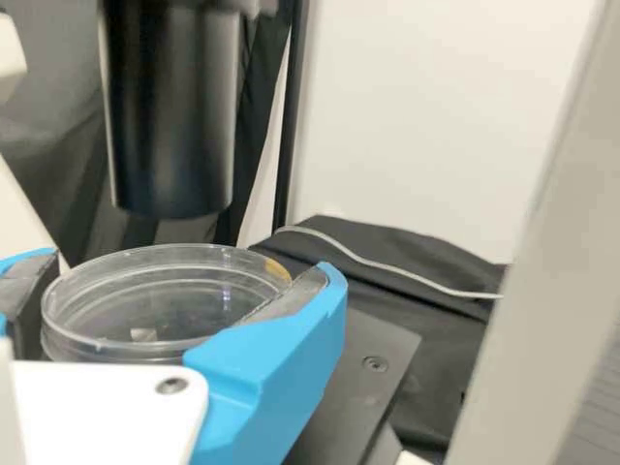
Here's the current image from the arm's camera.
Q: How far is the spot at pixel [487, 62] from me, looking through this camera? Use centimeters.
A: Somewhere near 84.6 centimeters.
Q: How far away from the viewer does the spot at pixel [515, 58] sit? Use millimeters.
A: The depth is 822 millimeters.
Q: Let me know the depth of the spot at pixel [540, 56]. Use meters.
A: 0.802 meters from the camera.
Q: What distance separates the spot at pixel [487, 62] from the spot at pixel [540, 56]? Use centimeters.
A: Straight line: 9.0 centimeters.
